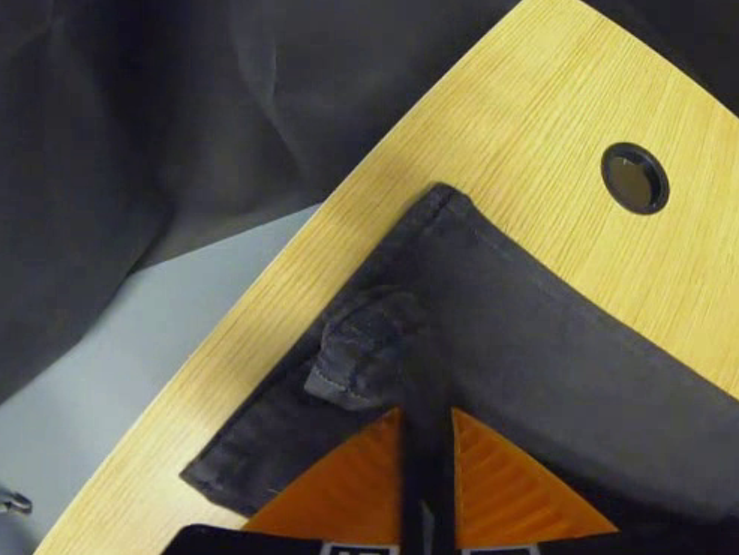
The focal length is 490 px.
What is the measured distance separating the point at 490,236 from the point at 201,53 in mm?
450

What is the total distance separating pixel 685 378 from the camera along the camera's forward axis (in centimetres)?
24.5

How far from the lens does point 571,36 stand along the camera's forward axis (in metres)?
0.296

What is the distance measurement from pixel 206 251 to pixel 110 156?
424 millimetres

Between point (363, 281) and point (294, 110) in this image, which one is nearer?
point (363, 281)

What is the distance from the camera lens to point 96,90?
40.5cm

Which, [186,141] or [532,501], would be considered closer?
[532,501]

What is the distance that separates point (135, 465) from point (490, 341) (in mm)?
190

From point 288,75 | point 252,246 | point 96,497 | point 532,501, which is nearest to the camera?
point 532,501

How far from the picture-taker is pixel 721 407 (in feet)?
0.793

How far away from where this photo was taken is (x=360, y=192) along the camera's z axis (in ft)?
0.815

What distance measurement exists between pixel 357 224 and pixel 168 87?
41.7cm

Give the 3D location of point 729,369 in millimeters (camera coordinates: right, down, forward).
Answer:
(238, 83, 255)

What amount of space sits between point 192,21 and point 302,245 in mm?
389

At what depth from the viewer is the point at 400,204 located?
249 mm

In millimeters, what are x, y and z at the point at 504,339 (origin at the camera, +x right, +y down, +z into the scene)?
(68, 37, 237)

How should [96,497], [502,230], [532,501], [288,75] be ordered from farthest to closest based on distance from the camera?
[288,75] → [502,230] → [96,497] → [532,501]

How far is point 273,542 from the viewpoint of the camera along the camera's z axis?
8.1 centimetres

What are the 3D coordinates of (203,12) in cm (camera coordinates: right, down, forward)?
(-19.3, -31.5, 42.6)

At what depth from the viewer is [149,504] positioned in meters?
0.188

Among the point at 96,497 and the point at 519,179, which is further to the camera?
the point at 519,179

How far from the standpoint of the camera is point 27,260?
0.533 m

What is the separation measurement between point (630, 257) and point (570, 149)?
0.285ft
